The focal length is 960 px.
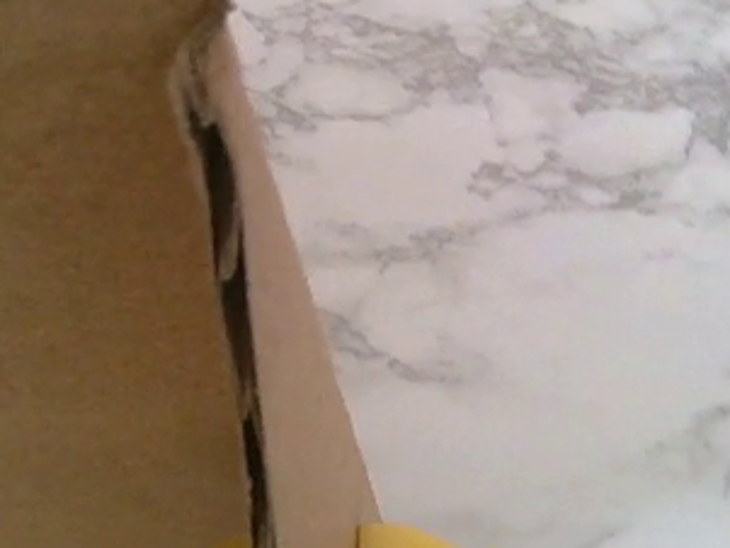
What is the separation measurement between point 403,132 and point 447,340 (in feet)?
0.23

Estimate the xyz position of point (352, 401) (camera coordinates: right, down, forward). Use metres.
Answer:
(-0.003, 0.033, 0.254)

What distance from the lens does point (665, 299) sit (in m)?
0.26

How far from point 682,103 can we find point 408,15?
9.1cm

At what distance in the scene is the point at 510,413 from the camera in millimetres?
248

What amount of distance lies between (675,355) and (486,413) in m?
0.05

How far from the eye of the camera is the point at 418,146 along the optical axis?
287 mm

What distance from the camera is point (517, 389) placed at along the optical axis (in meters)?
0.25

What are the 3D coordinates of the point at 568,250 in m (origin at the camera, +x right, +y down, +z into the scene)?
(0.056, -0.007, 0.266)

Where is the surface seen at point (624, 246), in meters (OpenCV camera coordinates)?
(0.071, -0.008, 0.265)

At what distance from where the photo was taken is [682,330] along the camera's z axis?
25.2 cm

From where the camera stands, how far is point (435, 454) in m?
0.25

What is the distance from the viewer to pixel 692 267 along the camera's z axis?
0.852ft

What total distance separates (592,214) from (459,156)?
0.140 feet

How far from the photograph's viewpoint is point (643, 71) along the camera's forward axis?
0.29 metres

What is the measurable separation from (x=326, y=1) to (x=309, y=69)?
1.14 inches

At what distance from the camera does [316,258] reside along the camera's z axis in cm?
27.4
